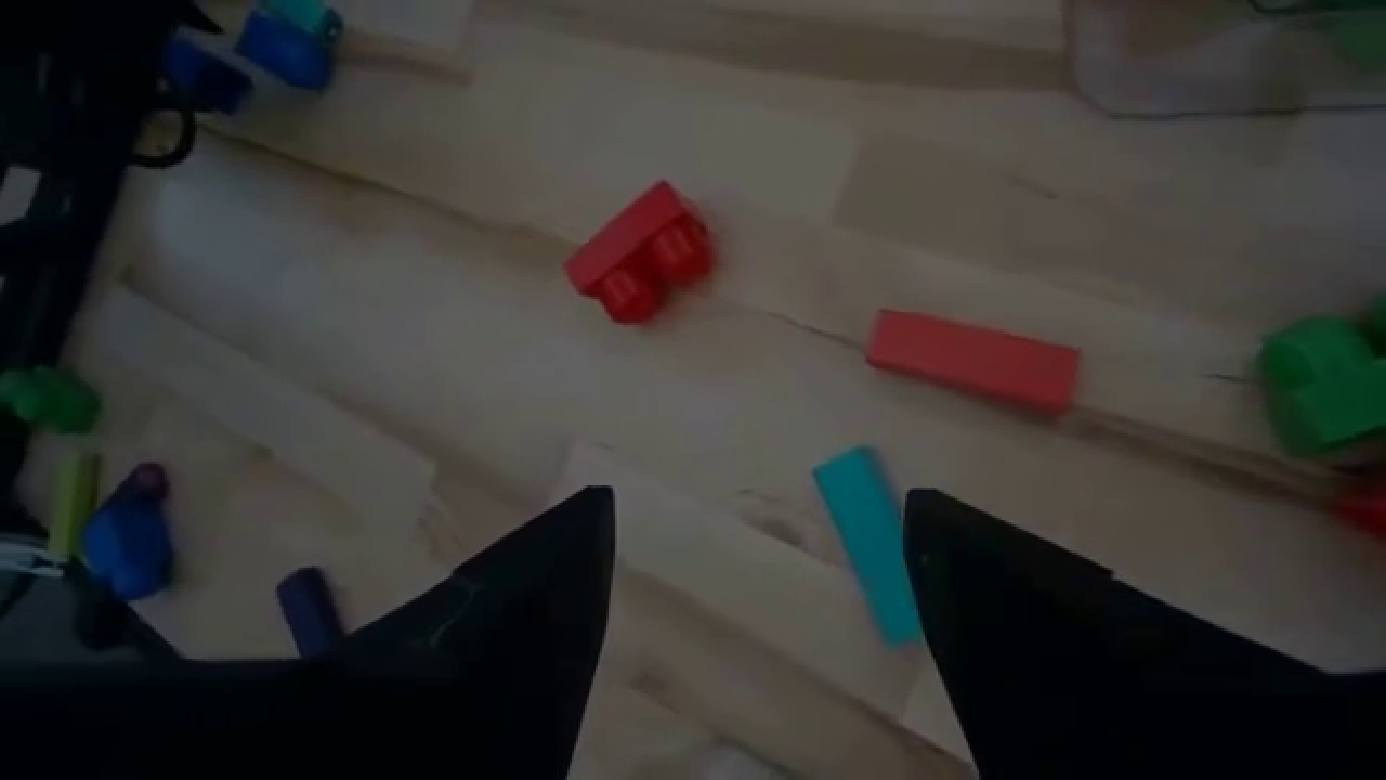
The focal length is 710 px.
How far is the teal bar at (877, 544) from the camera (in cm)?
27.2
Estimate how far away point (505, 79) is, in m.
0.41
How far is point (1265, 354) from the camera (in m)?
0.23
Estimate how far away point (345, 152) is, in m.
0.46
